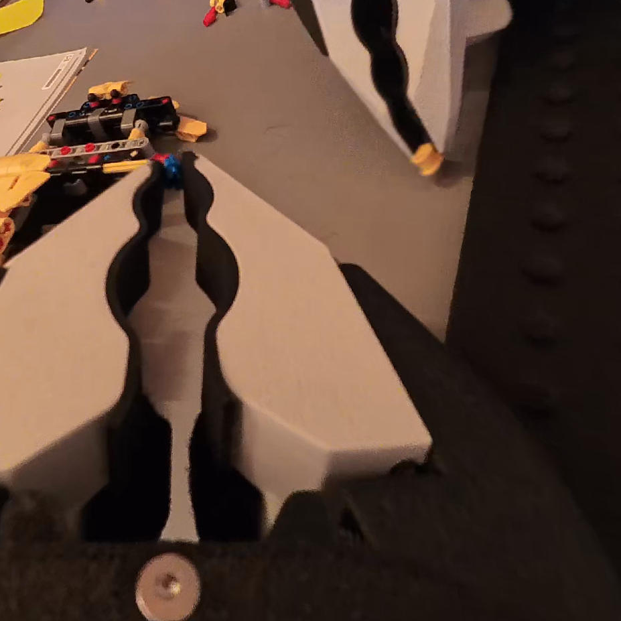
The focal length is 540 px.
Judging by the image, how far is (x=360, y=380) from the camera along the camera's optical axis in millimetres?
81

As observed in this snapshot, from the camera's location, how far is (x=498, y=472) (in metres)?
0.075

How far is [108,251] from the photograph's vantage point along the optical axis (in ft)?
0.302

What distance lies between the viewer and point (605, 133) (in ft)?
0.708

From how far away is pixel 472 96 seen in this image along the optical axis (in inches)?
10.60

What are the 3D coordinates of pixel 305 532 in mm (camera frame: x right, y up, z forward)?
(-2, -23, 64)

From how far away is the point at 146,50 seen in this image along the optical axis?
364 mm

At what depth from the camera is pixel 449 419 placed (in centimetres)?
7.9

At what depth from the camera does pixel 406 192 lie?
24.4 centimetres

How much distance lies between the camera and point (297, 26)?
0.336 metres
